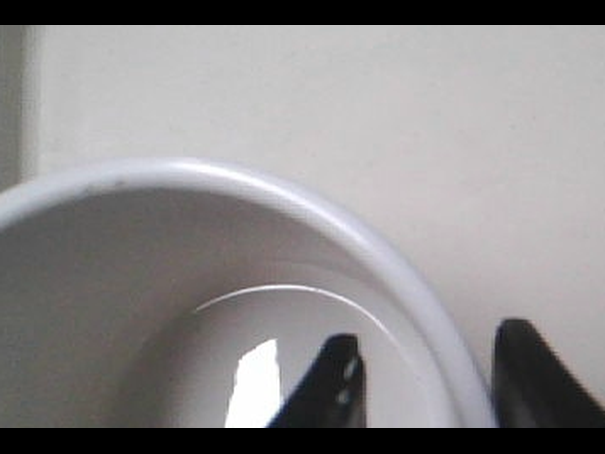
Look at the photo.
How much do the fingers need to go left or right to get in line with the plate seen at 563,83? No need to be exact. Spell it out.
Three centimetres right
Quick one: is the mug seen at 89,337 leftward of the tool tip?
Yes
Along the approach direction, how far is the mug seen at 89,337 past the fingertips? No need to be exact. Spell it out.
Four centimetres
